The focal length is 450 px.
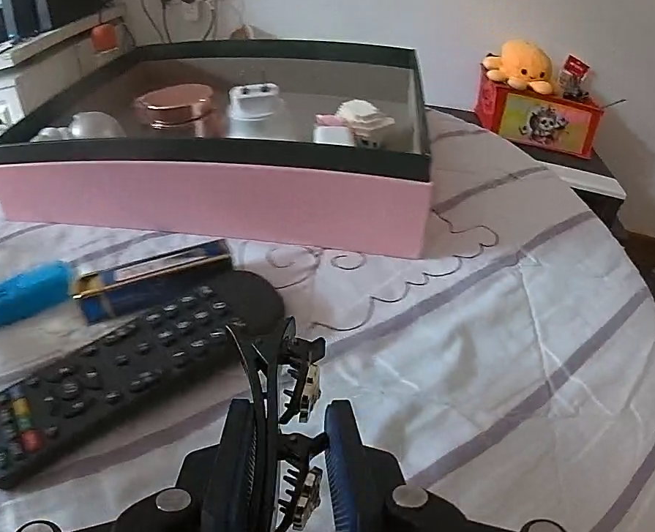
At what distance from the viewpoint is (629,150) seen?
1230 millimetres

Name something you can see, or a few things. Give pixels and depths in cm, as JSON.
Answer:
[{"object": "pink box", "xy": [216, 203], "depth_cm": 23.0}, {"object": "black hair clip", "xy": [278, 481], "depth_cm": 10.0}, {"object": "remote", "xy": [128, 379], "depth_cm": 15.5}]

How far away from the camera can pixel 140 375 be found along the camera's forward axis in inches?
6.17

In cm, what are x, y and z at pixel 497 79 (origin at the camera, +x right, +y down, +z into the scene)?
(43.9, -47.9, 102.9)

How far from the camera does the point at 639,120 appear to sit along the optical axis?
115.8cm

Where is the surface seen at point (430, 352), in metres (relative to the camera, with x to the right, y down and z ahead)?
(0.044, 0.035, 0.183)

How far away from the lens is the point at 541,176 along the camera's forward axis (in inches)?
12.24

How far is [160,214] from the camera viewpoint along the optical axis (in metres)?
0.239

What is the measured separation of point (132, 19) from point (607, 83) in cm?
147.0

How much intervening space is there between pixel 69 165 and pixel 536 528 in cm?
26.5

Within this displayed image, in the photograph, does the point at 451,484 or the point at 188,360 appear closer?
the point at 451,484

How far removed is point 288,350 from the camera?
12.5 cm

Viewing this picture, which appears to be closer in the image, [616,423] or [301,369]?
[301,369]

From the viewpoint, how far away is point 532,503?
131mm

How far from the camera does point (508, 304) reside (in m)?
0.207

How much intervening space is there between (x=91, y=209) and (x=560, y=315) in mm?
266

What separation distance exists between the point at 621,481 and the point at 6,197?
372 millimetres

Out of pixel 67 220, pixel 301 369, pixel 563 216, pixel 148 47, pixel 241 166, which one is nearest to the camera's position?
pixel 301 369
